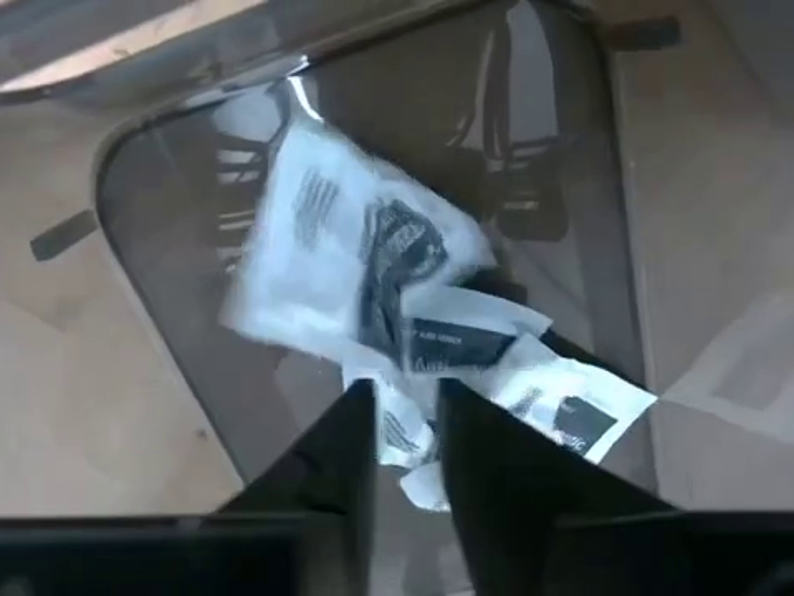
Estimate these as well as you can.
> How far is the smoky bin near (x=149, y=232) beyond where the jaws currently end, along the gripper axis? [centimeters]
3.0 centimeters
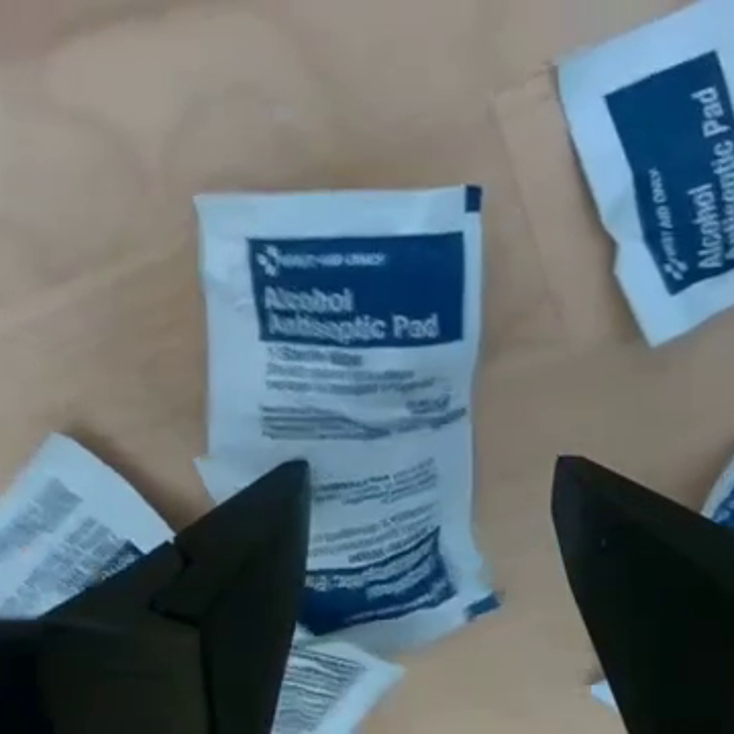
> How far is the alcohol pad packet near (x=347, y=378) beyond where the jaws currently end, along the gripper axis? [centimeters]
1.1 centimeters
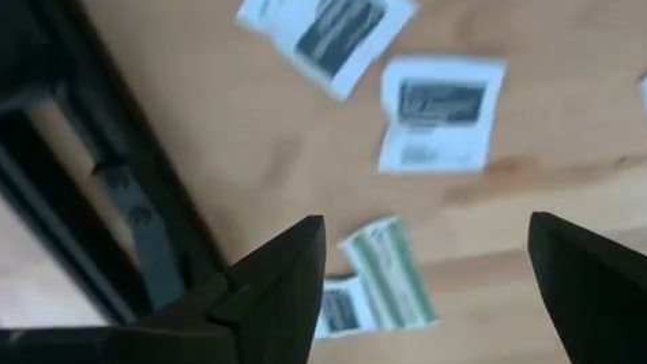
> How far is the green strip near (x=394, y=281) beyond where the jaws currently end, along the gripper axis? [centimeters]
11.3 centimeters
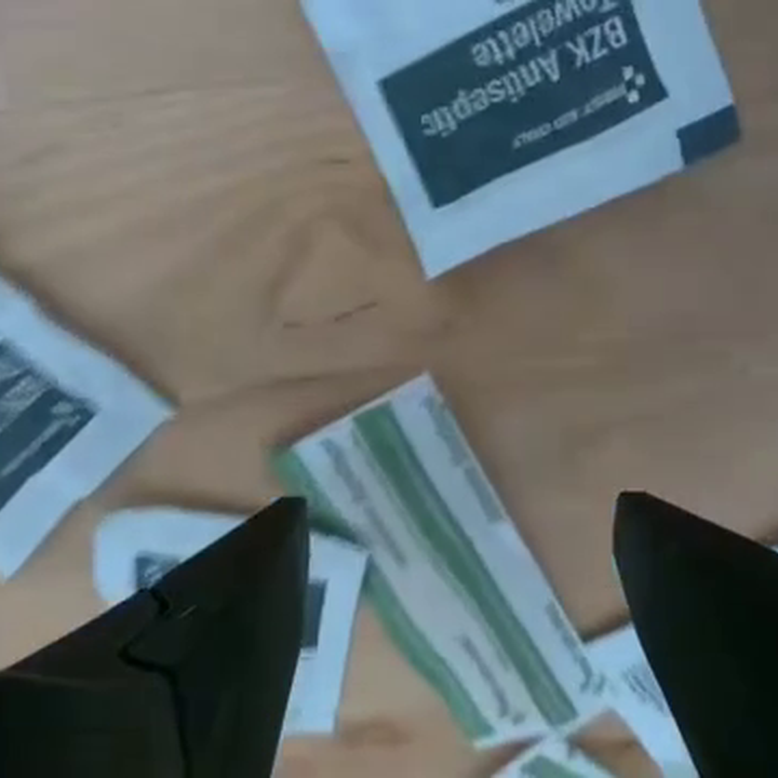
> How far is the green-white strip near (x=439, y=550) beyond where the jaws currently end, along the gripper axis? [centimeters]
1.8 centimeters
